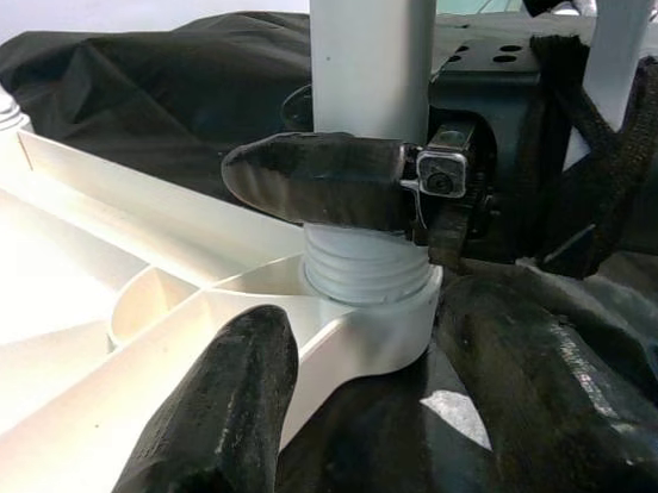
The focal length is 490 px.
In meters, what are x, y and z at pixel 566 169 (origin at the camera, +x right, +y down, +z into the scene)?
(0.055, -0.018, 0.112)

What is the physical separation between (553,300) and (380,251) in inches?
4.28

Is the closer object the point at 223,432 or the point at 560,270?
the point at 223,432

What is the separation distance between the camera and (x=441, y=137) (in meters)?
0.118

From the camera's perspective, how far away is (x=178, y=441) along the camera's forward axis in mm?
60

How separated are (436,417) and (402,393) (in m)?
0.015

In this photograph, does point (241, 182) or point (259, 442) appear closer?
point (259, 442)

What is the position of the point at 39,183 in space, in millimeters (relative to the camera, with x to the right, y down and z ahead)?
(-176, -38, 294)

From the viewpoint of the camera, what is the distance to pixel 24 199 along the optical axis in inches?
9.69

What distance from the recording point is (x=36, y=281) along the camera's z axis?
229 millimetres

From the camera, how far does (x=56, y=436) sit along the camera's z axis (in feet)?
0.399

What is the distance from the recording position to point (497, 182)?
0.119 metres

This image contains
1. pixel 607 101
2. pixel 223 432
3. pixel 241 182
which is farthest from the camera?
pixel 241 182

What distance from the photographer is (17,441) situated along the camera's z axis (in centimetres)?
11.4

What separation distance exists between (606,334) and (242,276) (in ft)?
0.504

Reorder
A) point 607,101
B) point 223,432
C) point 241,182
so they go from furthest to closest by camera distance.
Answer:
point 241,182 → point 607,101 → point 223,432

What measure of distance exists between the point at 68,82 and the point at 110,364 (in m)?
0.352

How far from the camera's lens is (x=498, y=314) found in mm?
80

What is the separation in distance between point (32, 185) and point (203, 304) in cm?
19.1

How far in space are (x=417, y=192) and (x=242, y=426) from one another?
7.8 cm

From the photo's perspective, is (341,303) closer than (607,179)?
No

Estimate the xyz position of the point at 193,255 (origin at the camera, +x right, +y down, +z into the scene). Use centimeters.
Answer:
(-6.2, 0.4, 22.4)

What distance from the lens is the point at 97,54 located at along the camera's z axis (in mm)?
419
